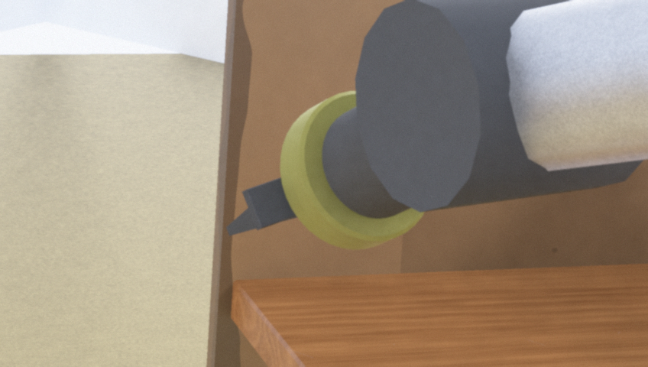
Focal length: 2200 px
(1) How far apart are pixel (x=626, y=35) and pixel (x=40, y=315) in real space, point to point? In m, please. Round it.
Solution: Around 2.9 metres.
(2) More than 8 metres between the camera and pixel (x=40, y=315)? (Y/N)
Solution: N
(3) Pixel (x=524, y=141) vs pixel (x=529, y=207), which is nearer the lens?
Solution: Pixel (x=524, y=141) is closest.
